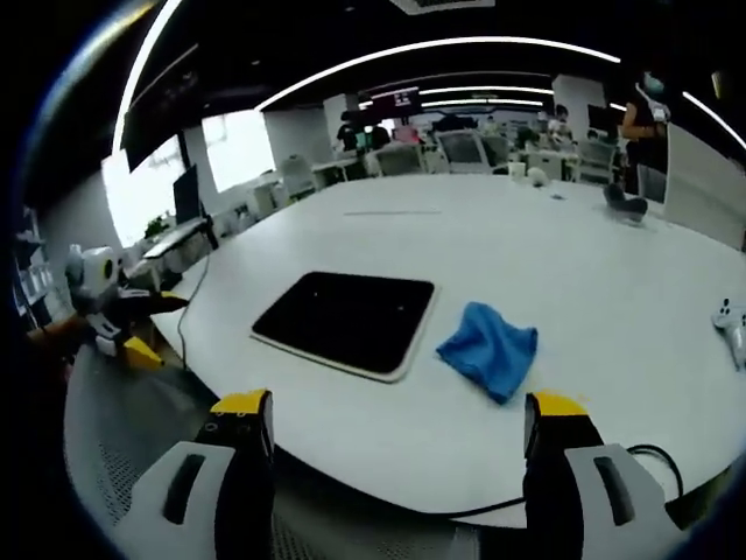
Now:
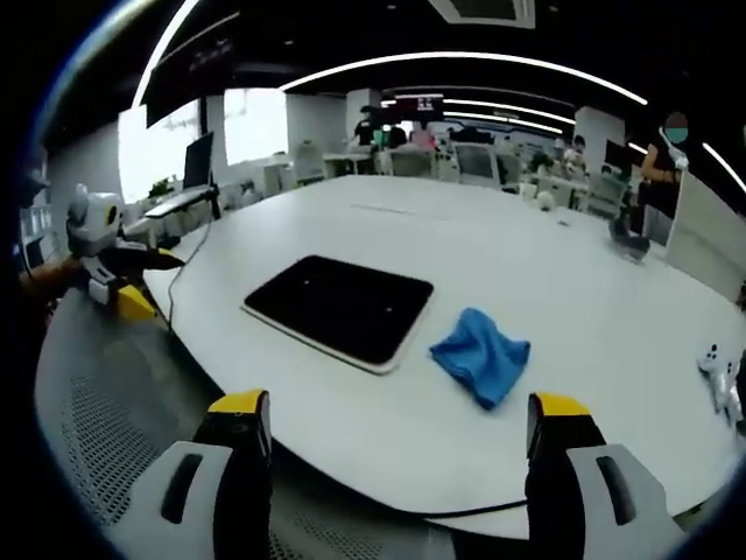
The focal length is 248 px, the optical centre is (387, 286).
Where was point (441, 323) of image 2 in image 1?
[445, 322]
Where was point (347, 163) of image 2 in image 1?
[336, 171]
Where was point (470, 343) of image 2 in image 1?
[476, 338]
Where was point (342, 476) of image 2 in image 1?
[365, 486]
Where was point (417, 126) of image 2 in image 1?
[398, 123]
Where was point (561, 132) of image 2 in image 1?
[541, 104]
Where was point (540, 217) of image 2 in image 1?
[533, 195]
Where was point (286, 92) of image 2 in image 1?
[263, 111]
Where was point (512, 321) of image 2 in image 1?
[517, 308]
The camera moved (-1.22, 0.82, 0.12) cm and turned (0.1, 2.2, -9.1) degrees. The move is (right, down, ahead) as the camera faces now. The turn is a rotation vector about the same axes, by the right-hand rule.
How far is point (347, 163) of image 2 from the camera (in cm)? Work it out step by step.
In image 1: (336, 171)
Lens distortion: too large to triangulate
Depth ≈ 407.7 cm
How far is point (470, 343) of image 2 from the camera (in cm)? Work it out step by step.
In image 1: (476, 338)
Lens distortion: small
With the camera's turn undone = (476, 338) rotated by (-0.1, -2.2, 9.1) degrees = (456, 350)
Shift in x = 456 − 470 = -14 px
Pixels from centre = 456 − 387 = 69 px
Depth = (focal length × move right − pixels from centre × move ahead) ÷ shift = (248 × (-1.22) − 69 × 0.12) ÷ (-14) = (-302.56 − 8.28) ÷ (-14) = -310.84 ÷ (-14) = 22.2 cm
